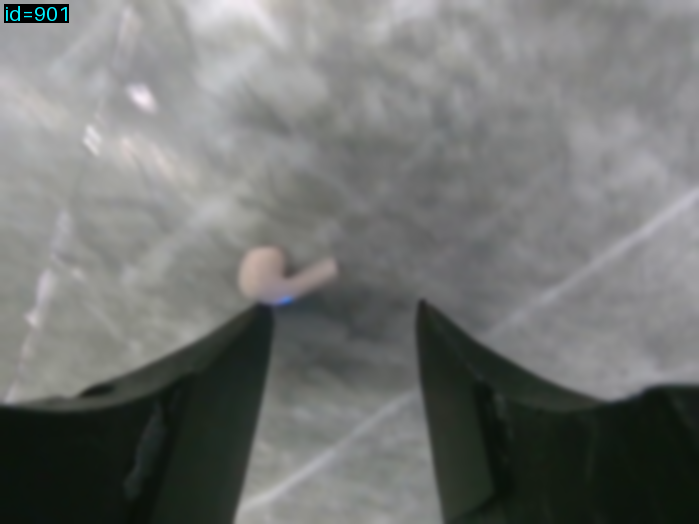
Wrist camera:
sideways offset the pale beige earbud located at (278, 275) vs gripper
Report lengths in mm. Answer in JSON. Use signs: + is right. {"right_mm": -21}
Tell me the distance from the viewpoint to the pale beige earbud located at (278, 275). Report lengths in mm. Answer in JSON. {"value_mm": 146}
